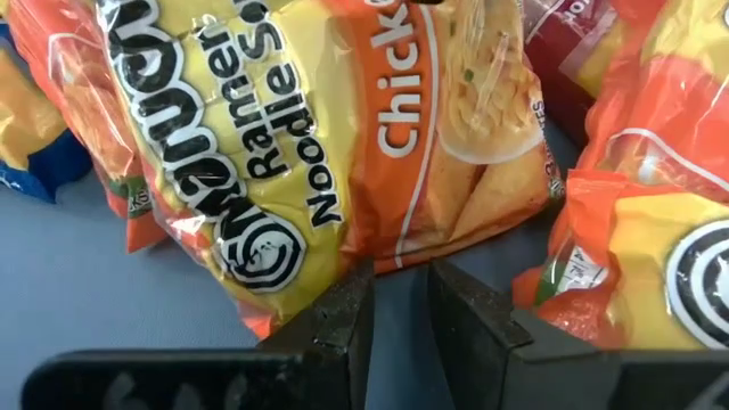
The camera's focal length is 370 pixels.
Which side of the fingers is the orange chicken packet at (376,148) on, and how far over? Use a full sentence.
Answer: Measured left/right from the fingertips, the orange chicken packet at (376,148) sits 8 mm to the left.
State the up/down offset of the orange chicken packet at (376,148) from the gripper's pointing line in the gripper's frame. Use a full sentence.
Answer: On the wrist cam picture, the orange chicken packet at (376,148) is away from where the fingers aim, vertically, by 38 mm up.
